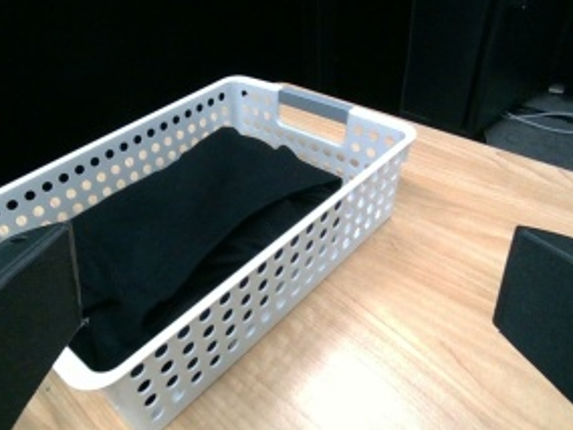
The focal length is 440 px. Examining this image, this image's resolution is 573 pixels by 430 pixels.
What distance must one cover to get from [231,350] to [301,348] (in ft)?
0.16

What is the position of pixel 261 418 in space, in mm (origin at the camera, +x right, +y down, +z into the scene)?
(-15, 121, 258)

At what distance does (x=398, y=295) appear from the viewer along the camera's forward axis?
32.8cm

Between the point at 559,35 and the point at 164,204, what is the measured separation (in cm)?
204.2

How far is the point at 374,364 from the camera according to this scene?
0.28 metres

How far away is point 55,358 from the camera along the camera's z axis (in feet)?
0.26

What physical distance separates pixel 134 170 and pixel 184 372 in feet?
0.72

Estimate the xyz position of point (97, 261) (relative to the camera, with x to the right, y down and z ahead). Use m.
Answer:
(-0.130, 0.032, 0.288)

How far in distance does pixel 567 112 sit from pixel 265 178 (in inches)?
78.39

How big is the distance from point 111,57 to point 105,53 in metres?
0.02

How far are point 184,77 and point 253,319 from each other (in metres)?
1.12

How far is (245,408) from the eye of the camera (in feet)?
0.86

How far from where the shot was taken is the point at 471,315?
31.3 centimetres

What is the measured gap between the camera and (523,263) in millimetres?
78

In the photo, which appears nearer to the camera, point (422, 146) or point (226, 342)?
point (226, 342)

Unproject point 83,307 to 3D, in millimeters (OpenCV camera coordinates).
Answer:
(-138, 63, 284)

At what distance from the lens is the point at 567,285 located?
0.07 m

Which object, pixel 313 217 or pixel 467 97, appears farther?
pixel 467 97

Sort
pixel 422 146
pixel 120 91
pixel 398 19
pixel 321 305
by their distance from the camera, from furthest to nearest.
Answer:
pixel 398 19 > pixel 120 91 > pixel 422 146 > pixel 321 305

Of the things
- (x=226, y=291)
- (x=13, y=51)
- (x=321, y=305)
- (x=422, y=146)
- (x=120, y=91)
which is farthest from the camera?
(x=120, y=91)

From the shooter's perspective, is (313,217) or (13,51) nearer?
(313,217)

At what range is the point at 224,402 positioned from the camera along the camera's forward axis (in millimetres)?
265

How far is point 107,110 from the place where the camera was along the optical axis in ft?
3.74
